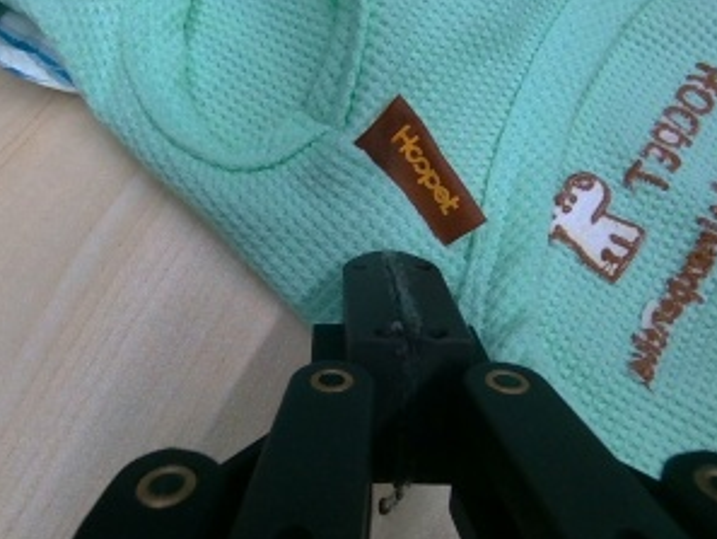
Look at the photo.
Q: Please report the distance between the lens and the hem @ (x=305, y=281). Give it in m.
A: approximately 0.098 meters
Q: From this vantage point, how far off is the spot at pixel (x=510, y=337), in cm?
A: approximately 9.9 centimeters
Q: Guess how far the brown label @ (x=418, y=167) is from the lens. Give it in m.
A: approximately 0.107 meters
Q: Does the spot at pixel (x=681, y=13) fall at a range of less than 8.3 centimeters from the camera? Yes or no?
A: no
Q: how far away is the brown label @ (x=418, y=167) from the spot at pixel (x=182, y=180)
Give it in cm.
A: approximately 5.3 centimeters
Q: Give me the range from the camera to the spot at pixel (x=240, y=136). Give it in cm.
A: approximately 10.9 centimeters
